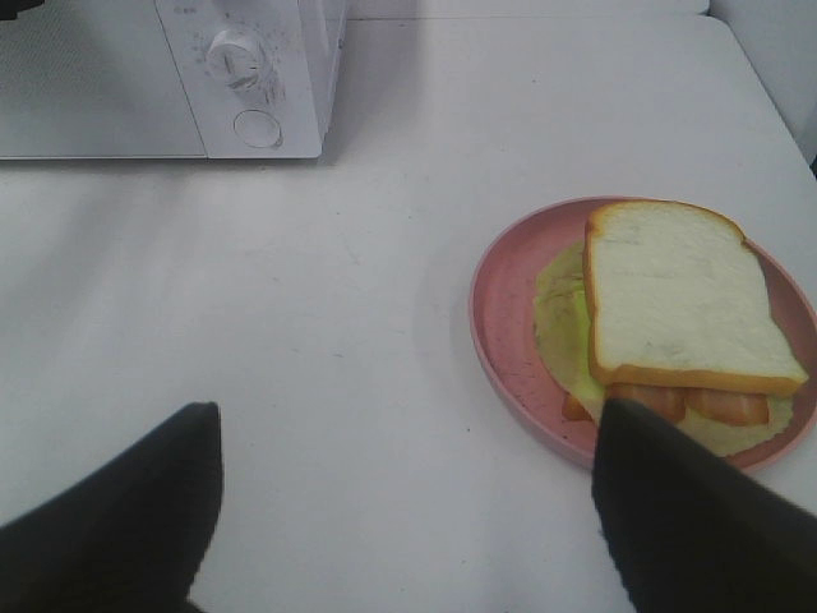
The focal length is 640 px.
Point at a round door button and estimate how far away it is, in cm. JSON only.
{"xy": [257, 128], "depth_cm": 49.4}
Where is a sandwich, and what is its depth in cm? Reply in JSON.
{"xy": [654, 313], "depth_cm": 36.9}
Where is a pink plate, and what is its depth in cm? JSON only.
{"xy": [503, 290], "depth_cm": 44.2}
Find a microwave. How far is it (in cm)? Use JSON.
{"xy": [106, 77], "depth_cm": 46.4}
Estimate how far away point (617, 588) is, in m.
0.330
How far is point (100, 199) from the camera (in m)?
0.519
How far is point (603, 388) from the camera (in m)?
0.365
